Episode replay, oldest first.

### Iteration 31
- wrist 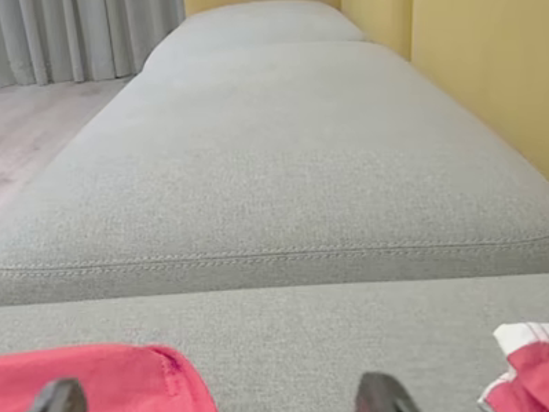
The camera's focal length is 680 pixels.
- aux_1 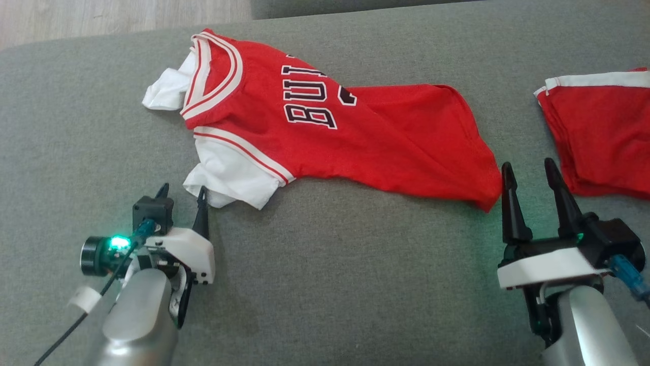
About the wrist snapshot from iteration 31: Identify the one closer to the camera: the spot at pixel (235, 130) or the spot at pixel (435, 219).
The spot at pixel (435, 219).
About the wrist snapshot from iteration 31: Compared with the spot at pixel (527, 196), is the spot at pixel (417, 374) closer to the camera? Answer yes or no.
Yes.

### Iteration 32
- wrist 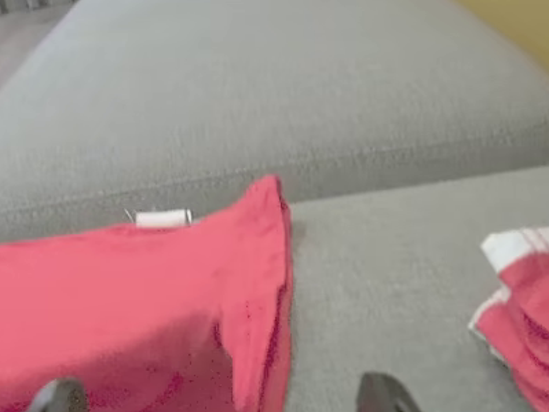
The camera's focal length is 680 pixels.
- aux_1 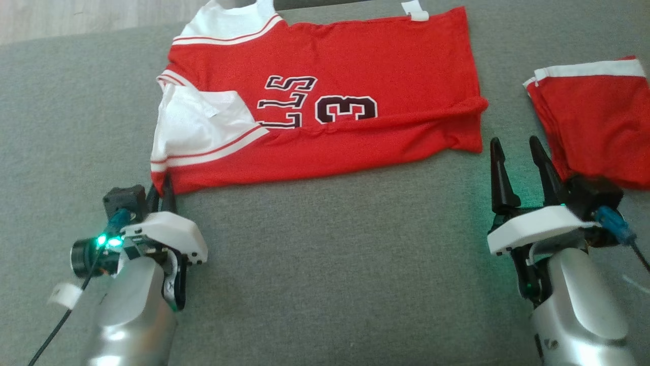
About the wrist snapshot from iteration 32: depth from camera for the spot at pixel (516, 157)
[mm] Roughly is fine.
Approximately 514 mm.
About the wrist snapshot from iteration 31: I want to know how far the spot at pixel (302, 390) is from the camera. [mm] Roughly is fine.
Approximately 278 mm.
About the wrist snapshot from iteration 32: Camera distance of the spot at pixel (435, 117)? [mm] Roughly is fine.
Approximately 525 mm.
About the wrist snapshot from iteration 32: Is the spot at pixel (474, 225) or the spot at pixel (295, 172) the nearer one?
The spot at pixel (474, 225).
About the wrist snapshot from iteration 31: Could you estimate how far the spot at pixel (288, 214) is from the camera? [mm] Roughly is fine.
Approximately 577 mm.
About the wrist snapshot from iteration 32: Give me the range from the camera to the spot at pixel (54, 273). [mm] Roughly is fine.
Approximately 311 mm.
